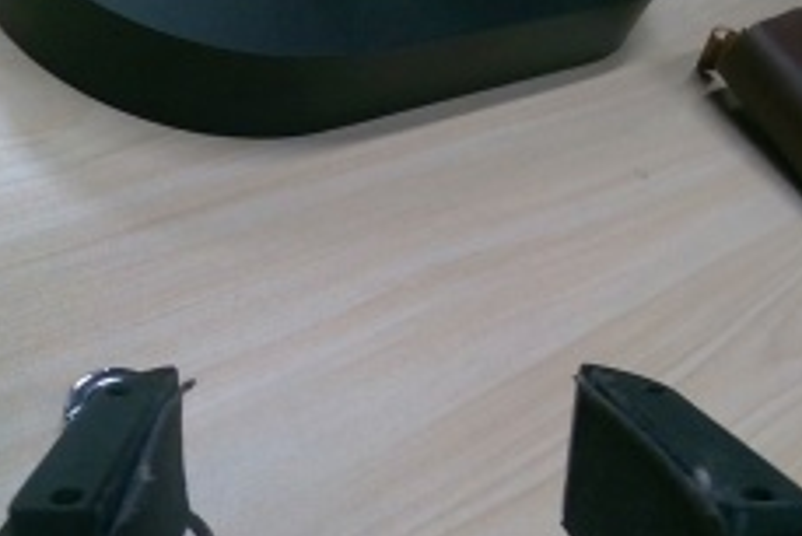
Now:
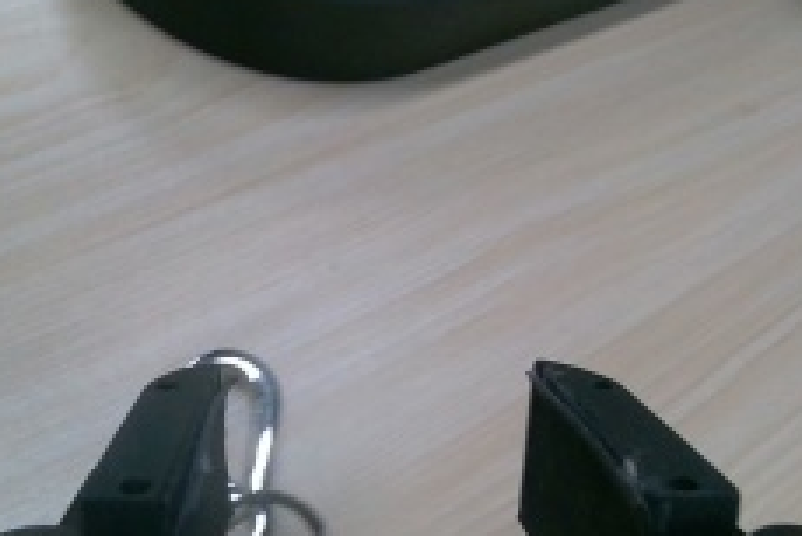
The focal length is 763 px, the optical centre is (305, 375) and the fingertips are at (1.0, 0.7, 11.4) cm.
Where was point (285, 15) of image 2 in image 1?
[190, 68]
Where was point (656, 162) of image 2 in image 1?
[557, 216]
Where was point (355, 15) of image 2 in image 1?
[258, 69]
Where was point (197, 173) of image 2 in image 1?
[102, 210]
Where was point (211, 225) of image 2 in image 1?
[115, 257]
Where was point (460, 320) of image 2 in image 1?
[367, 349]
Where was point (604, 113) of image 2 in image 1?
[505, 173]
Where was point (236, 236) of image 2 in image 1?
[139, 267]
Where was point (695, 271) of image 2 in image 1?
[600, 311]
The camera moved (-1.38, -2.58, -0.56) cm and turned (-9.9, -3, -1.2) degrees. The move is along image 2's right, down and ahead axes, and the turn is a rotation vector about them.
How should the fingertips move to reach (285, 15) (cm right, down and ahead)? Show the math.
Same point in image 1: (190, 68)
Lens distortion: small
Corrected for the turn = (190, 68) rotated by (9.9, 3, 1.2) degrees = (230, -98)
Shift in y = -98 - 15 = -113 px
Pixels from centre = -98 - 375 = -473 px
Depth = (focal length × move down - pixels from centre × move ahead) / shift = (763 × (-2.58) - (-473) × (-0.56)) / (-113) = (-1968.54 - 264.88) / (-113) = -2233.42 / (-113) = 19.8 cm
Right of the camera = (x - centre x) × depth / focal length = (285 - 305) × 19.8 / 763 = -0.5 cm
Down from the camera = (y - centre y) × depth / focal length = (15 - 375) × 19.8 / 763 = -9.3 cm
From the fingertips = (right, down, depth) - fingertips = (-0.5, -9.3, 19.8) - (1.0, 0.7, 11.4) = (-1.5, -10.0, 8.4) cm
Between the fingers? no
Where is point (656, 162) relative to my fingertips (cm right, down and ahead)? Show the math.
Same point in image 1: (557, 216)
Lens distortion: small
Corrected for the turn = (557, 216) rotated by (9.9, 3, 1.2) degrees = (622, 73)
Shift in y = 73 - 162 = -89 px
Pixels from centre = 73 - 375 = -302 px
Depth = (focal length × move down - pixels from centre × move ahead) / shift = (763 × (-2.58) - (-302) × (-0.56)) / (-89) = (-1968.54 - 169.12) / (-89) = -2137.66 / (-89) = 24.0 cm
Right of the camera = (x - centre x) × depth / focal length = (656 - 305) × 24.0 / 763 = 11.0 cm
Down from the camera = (y - centre y) × depth / focal length = (162 - 375) × 24.0 / 763 = -6.7 cm
From the fingertips = (right, down, depth) - fingertips = (11.0, -6.7, 24.0) - (1.0, 0.7, 11.4) = (10.0, -7.4, 12.6) cm
Between the fingers? no
